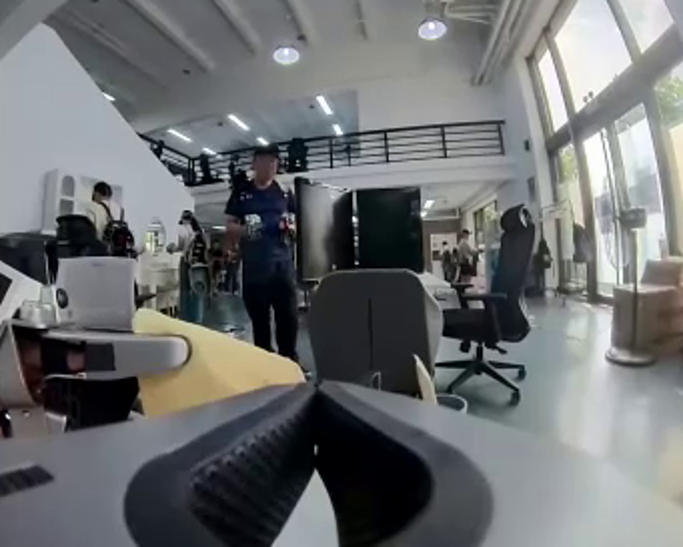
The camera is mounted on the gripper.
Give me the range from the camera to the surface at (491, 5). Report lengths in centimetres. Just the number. 384.6
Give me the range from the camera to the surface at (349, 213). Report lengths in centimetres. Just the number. 156.7
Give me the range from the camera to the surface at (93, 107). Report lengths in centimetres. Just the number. 276.8
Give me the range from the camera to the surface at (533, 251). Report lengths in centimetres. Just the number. 159.0
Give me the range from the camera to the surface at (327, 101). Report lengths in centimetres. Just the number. 600.6
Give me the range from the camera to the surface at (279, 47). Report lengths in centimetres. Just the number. 462.0
